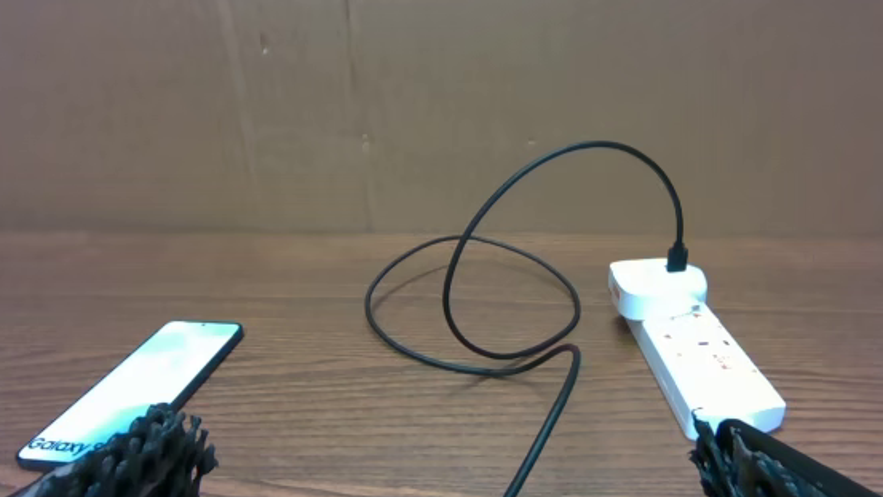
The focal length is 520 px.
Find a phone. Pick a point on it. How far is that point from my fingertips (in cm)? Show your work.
Where the fingertips would meet: at (459, 444), depth ≈ 9.5 cm
Phone: at (165, 369), depth ≈ 39.6 cm
Ahead = object depth − fingertip depth = 39.6 − 9.5 = 30.1 cm
Right of the fingertips ≈ -22.7 cm
Down from the fingertips ≈ 5.5 cm
Straight-line distance = √(ahead² + right² + down²) = √(30.1² + (-22.7)² + 5.5²) = 38.1 cm
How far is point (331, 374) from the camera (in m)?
0.398
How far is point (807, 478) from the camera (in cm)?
7.1
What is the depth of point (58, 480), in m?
0.066
